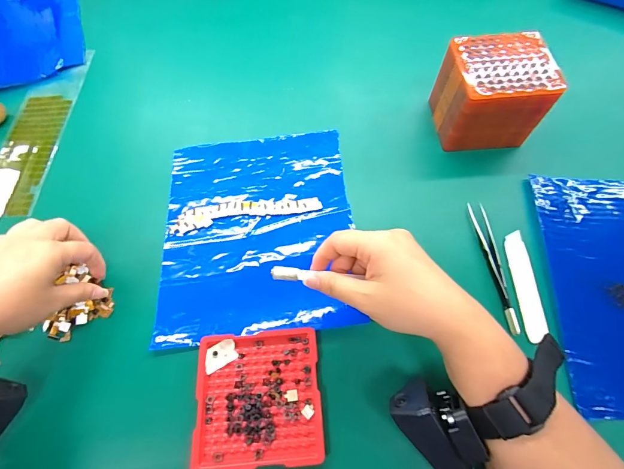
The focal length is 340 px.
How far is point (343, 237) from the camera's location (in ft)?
0.828

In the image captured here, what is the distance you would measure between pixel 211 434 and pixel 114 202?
261 millimetres

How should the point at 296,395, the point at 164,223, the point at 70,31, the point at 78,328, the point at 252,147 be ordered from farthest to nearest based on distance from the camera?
the point at 70,31, the point at 252,147, the point at 164,223, the point at 78,328, the point at 296,395

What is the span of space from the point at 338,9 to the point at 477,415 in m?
0.543

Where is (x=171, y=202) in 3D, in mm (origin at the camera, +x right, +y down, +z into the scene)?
(-154, -35, 370)

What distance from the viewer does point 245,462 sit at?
0.839ft

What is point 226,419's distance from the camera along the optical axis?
0.271 m

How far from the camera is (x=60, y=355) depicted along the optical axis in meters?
0.305

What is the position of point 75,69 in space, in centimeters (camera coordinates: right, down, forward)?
(-33.5, -23.3, 47.9)

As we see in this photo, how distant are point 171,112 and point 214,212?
6.71 inches

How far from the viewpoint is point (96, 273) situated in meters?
0.321

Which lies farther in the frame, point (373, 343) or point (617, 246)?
point (617, 246)

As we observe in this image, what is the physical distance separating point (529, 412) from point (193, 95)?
47.7cm

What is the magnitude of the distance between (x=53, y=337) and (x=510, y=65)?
1.632 feet

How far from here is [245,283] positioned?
0.330 metres

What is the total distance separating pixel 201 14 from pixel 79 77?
0.205 m

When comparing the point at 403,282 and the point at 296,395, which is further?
the point at 296,395

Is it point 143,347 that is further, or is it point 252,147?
point 252,147

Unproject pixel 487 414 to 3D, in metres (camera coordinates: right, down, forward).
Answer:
(0.110, 0.113, 0.212)

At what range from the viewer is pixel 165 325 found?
12.23 inches

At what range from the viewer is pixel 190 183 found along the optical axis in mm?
379

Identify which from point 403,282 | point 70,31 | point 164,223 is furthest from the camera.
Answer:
point 70,31

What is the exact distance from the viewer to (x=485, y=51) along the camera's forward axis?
0.334 m
